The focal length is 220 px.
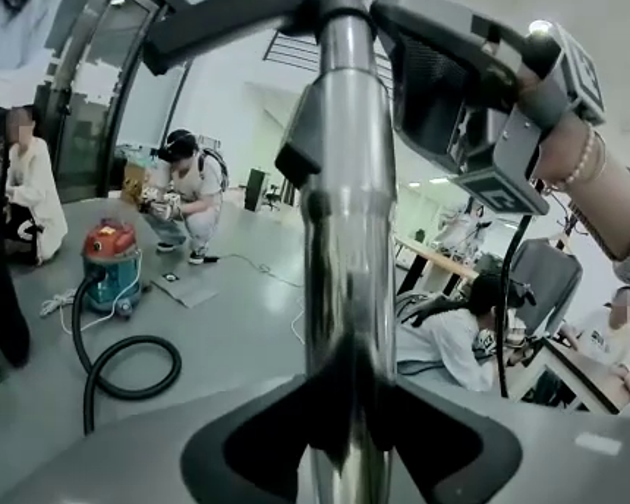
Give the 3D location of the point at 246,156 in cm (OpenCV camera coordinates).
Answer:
(-172.8, -239.4, 532.6)

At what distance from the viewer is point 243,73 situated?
3650 mm

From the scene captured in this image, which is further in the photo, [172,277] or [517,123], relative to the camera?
[172,277]

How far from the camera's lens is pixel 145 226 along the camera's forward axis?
2.175 metres

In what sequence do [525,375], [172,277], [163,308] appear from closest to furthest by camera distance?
[525,375] < [163,308] < [172,277]

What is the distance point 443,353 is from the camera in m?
0.742

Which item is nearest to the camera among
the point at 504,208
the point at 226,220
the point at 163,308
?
the point at 504,208

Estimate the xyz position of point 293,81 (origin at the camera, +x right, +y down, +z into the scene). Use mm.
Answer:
(-493, -3290, 3759)

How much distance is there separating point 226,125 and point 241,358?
14.661ft

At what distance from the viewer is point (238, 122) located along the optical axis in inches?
170.18

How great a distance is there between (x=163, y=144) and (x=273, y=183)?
4.193 meters

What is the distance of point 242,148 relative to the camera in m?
4.986

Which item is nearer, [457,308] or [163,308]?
[457,308]

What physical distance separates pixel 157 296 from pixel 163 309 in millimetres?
143

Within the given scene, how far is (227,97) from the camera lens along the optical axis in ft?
11.953

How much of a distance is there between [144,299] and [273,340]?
853 millimetres

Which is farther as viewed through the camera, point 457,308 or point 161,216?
point 161,216

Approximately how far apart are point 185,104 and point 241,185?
2846mm

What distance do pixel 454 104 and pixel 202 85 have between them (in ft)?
13.992

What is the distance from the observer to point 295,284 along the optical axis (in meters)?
2.140

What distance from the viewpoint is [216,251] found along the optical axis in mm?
2244

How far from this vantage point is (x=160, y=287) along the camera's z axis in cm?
137.9

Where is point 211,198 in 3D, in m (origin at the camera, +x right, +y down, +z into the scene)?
(-0.778, -0.404, 1.610)
